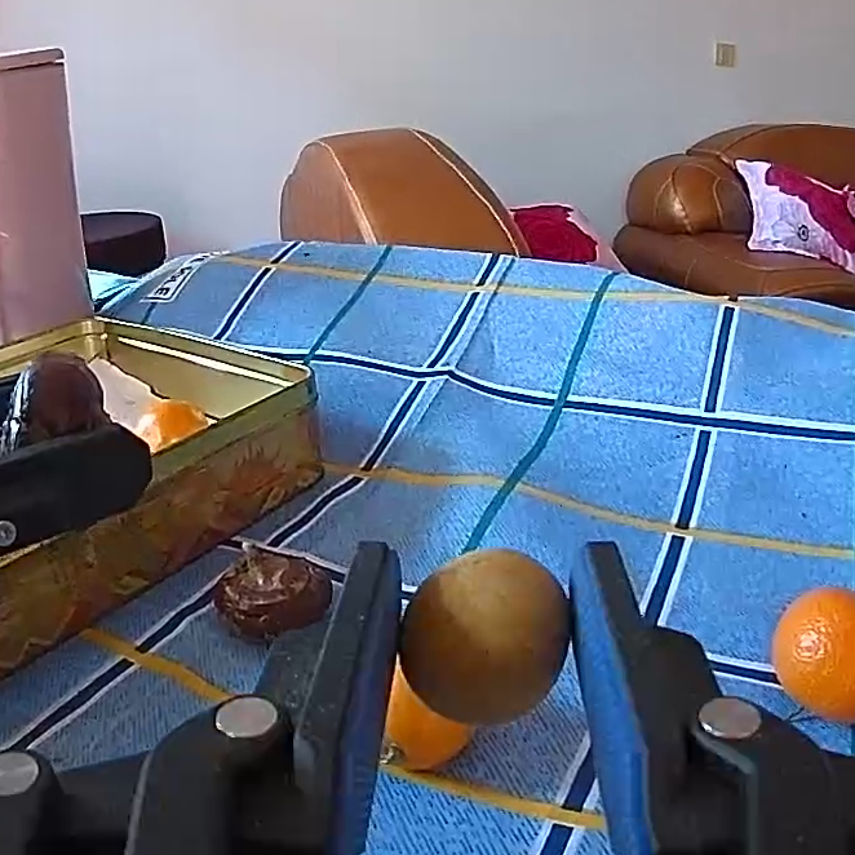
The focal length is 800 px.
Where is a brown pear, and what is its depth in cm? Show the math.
Location: (486, 637)
Endpoints: (410, 599), (559, 673)
Apparent size = √((559 - 410)² + (673 - 599)²) = 166 px
Physical size ≈ 2.5 cm
Distance = focal length · physical size / apparent size = 800 · 2.5 / 166 = 12.0 cm
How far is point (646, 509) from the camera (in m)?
0.335
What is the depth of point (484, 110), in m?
2.595
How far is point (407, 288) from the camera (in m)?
0.499
